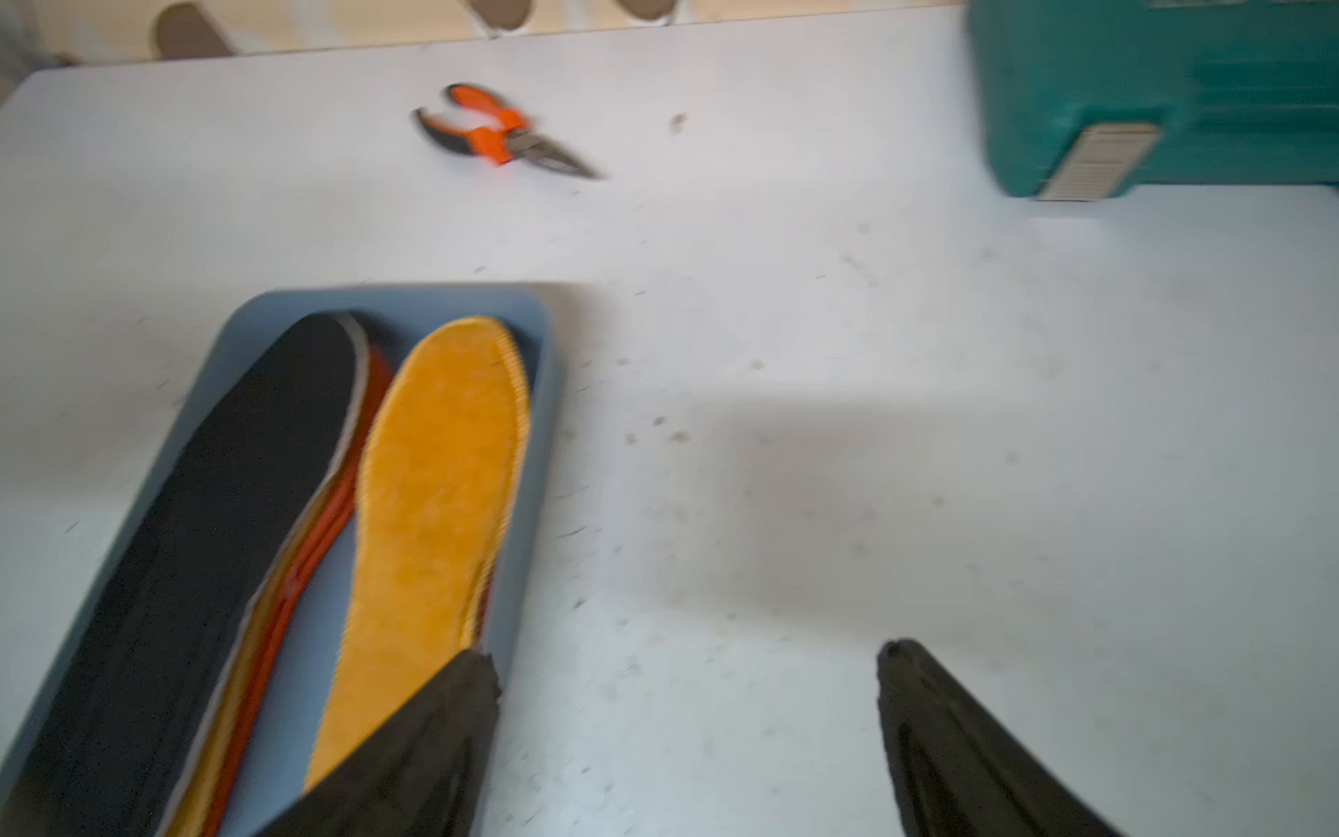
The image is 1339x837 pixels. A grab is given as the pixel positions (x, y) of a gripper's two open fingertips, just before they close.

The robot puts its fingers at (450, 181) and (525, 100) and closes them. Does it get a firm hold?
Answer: Yes

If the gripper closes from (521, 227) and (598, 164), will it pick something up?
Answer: No

